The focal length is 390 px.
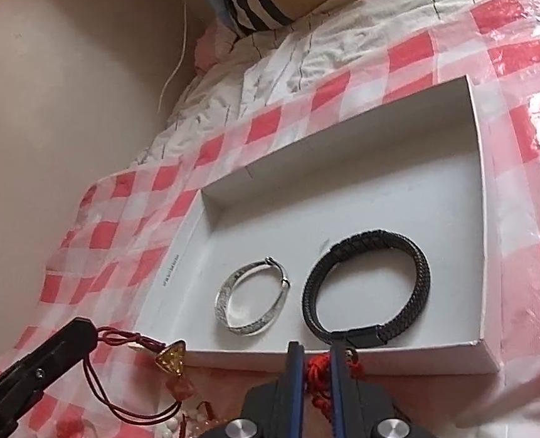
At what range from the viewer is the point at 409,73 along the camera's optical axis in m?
0.354

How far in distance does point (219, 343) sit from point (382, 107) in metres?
0.213

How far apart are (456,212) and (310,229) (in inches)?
4.60

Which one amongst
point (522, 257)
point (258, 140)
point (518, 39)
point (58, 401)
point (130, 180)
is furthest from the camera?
point (130, 180)

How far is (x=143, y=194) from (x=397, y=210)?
0.540 meters

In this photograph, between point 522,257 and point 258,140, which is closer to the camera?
point 522,257

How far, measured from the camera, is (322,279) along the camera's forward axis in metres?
0.239

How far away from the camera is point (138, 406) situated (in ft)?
0.979

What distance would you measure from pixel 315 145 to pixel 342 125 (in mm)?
32

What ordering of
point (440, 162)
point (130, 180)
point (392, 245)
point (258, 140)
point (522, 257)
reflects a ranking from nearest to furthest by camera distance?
point (522, 257) → point (392, 245) → point (440, 162) → point (258, 140) → point (130, 180)

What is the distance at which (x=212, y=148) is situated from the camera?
0.606 metres

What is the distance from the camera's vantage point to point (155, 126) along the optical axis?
3.319ft

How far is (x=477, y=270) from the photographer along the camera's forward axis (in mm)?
171

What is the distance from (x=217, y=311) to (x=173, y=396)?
79 mm

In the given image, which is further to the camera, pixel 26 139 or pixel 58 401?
pixel 26 139

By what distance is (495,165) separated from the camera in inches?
7.89

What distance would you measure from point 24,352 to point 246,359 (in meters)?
0.554

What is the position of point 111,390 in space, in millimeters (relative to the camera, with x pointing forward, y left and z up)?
(325, 159, -159)

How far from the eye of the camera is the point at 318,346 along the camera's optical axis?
21.3cm

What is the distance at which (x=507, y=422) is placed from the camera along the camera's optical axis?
11.7cm

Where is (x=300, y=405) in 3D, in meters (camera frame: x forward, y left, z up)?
(0.085, -0.007, -0.045)

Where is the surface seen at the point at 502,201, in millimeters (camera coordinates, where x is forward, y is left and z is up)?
(182, -124, 12)

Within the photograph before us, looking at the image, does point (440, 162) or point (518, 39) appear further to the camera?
point (518, 39)
